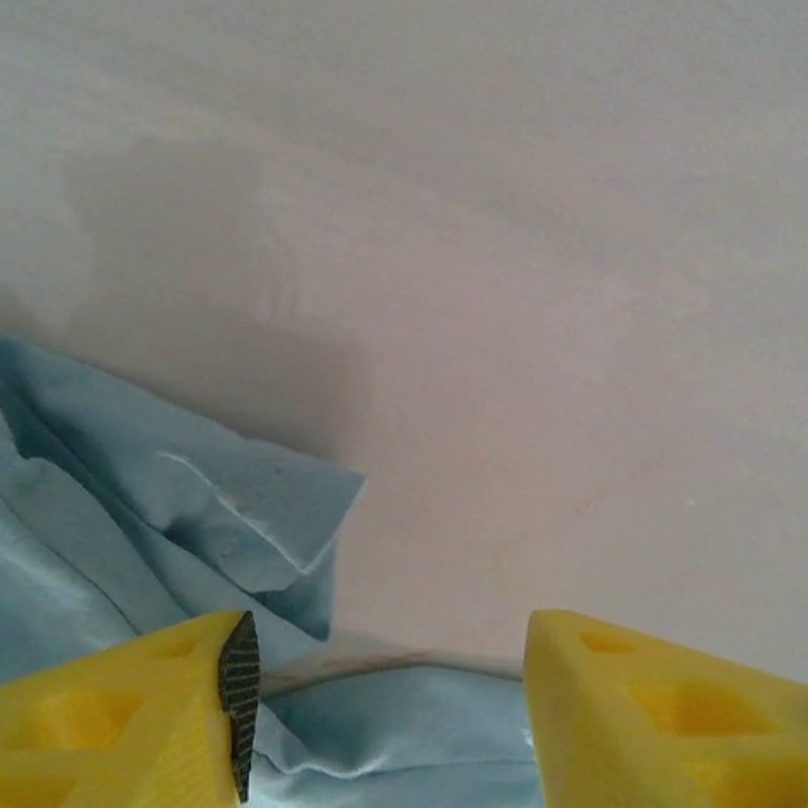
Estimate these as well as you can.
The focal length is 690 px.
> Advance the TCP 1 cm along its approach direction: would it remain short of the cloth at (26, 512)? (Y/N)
Y
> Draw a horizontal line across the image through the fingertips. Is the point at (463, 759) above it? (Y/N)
N
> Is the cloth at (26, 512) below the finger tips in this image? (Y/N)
N
